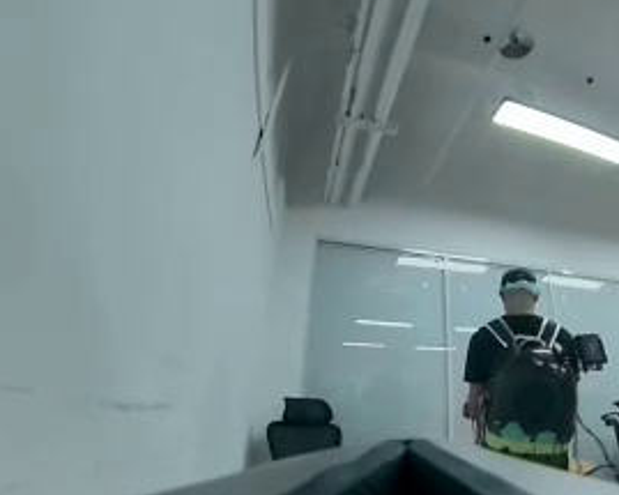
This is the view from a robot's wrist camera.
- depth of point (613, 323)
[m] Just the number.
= 2.33
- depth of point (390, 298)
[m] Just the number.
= 2.43
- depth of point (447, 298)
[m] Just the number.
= 2.44
